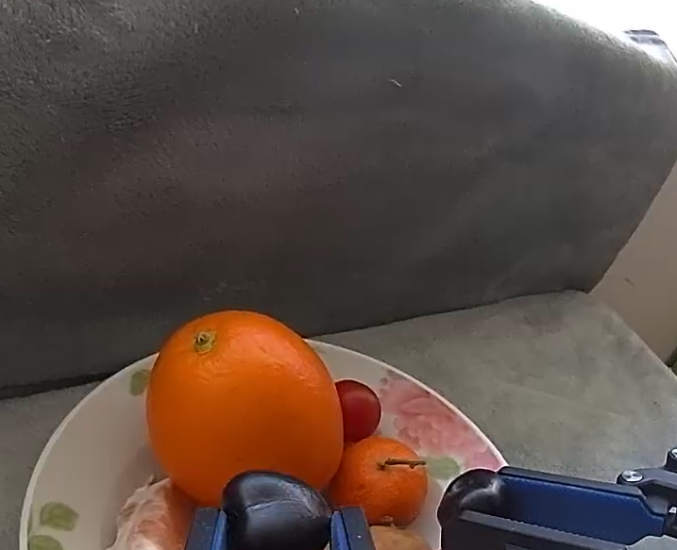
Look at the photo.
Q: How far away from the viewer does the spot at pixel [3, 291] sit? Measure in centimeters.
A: 18.3 cm.
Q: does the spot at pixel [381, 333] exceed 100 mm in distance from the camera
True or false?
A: True.
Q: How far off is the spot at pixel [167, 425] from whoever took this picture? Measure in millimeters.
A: 165 mm.
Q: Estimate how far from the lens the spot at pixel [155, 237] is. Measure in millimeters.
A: 210 mm.
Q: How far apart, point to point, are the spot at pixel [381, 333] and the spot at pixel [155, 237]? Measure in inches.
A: 5.9 in.
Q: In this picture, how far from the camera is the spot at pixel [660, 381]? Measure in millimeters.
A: 347 mm.
